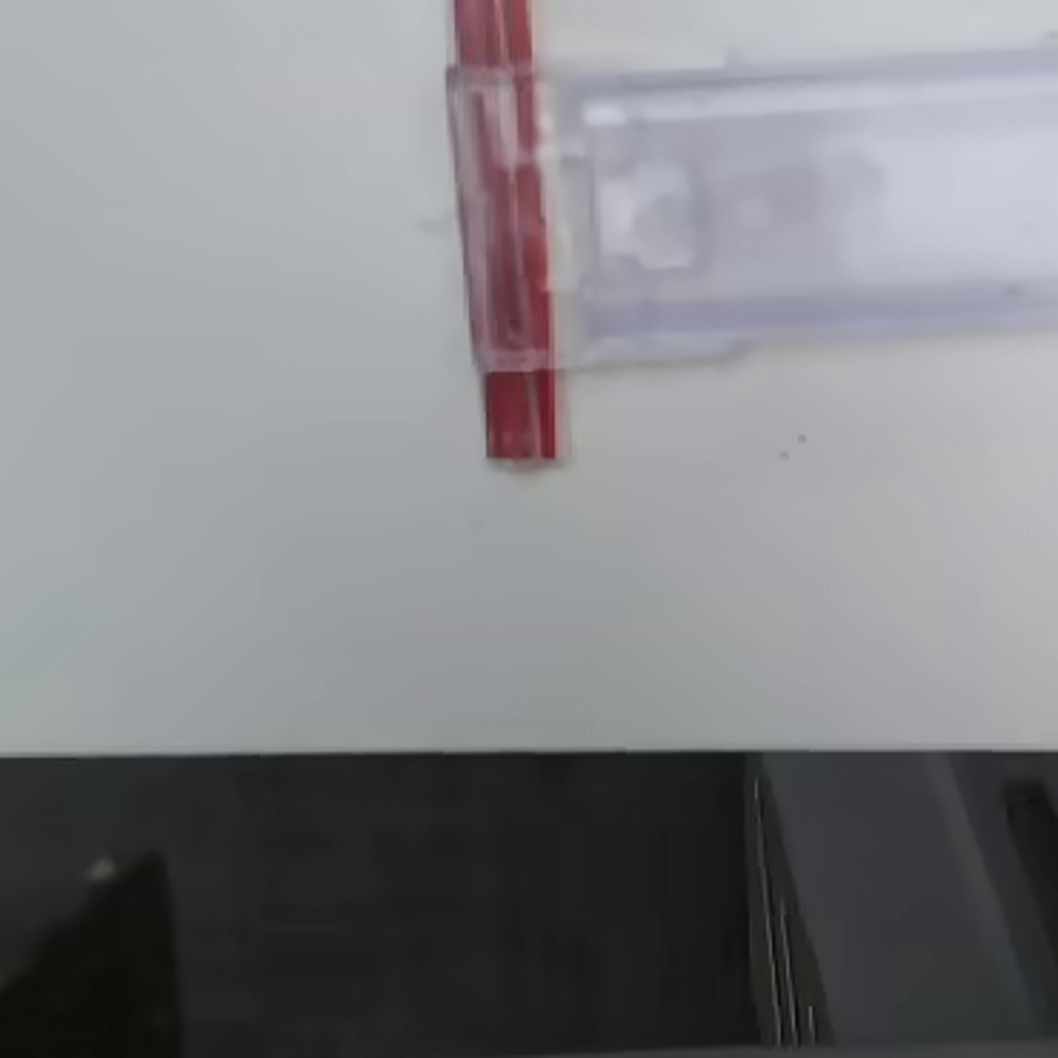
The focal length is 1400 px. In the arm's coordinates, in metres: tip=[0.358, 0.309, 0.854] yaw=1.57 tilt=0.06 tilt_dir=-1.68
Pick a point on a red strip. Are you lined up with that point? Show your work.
Red strip: pixel (507, 430)
Spot straight below the gripper: (668, 581)
Error right in the image: about -0.023 m
Error up in the image: about 0.023 m
Image right, in the arm's axes = (cos(yaw), sin(yaw)) = (cos(1.57), sin(1.57)) = (0.001, 1.000)
Image up, in the arm's axes = (-sin(yaw), cos(yaw)) = (-1.000, 0.001)
Move = error right * image right + error up * image up = -0.023 * (0.001, 1.000) + 0.023 * (-1.000, 0.001) = (-0.023, -0.023) m
New position = tip + move = (0.358, 0.309) + (-0.023, -0.023) = (0.335, 0.286) m
Length of the move = sqrt((-0.023)^2 + (-0.023)^2) = 0.033 m
Lined up (within 0.02 m)? 0.033 >= 0.02, so no
